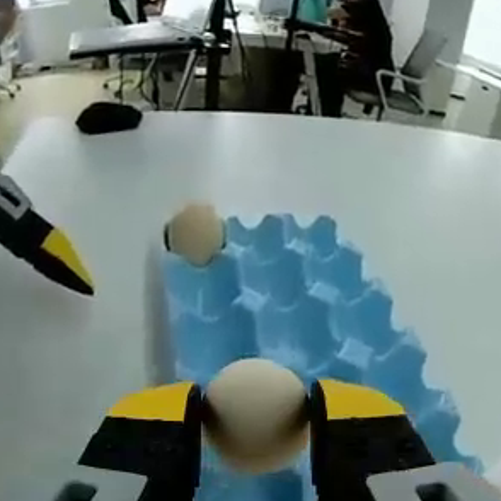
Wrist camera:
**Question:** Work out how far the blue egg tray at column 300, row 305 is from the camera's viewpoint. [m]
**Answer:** 0.214 meters

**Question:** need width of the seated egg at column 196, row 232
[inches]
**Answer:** 1.7 inches

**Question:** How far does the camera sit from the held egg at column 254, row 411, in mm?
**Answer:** 100 millimeters

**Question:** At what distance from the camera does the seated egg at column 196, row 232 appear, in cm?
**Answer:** 24.3 centimeters

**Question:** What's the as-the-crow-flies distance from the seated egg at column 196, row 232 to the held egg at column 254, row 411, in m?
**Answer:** 0.156 meters

